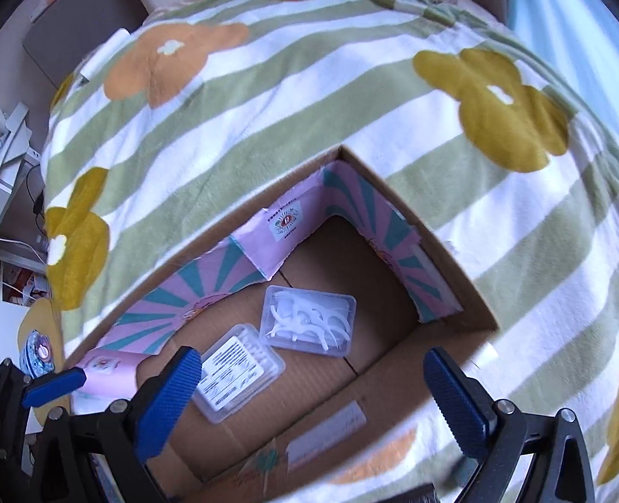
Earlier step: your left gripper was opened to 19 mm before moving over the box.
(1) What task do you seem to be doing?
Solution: Packing or unpacking small plastic cases
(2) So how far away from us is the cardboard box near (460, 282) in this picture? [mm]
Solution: 145 millimetres
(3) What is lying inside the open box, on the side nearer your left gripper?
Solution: It is a small clear plastic case with a white printed label on it.
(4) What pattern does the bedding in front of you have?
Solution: It has green and white stripes with large orange and mustard-yellow flowers.
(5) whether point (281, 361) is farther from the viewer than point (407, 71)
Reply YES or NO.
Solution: NO
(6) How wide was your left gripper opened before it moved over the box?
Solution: 19 mm
